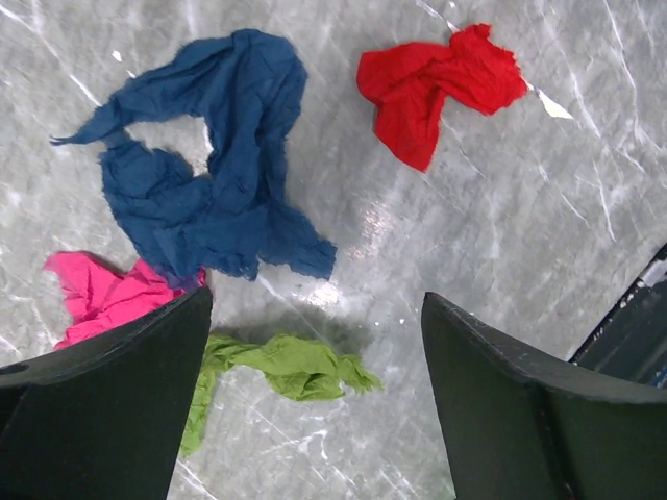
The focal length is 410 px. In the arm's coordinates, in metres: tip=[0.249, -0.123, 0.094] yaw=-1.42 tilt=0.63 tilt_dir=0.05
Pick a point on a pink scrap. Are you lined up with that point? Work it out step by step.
Pink scrap: at (105, 299)
Going straight down, the gripper lands at: (312, 246)
Error right in the picture ≈ -0.115 m
Error up in the picture ≈ -0.028 m
Picture right, in the arm's axes = (cos(yaw), sin(yaw)) = (cos(-1.42), sin(-1.42)) = (0.150, -0.989)
Picture up, in the arm's axes = (-sin(yaw), cos(yaw)) = (0.989, 0.150)
Move = error right × picture right + error up × picture up = -0.115 × (0.150, -0.989) + (-0.028) × (0.989, 0.150) = (-0.045, 0.110) m
Target = tip + move = (0.249, -0.123) + (-0.045, 0.110) = (0.204, -0.013) m
Distance to move = √((-0.045)² + 0.110²) = 0.119 m
Lined up (within 0.02 m)? 0.119 ≥ 0.02, so no
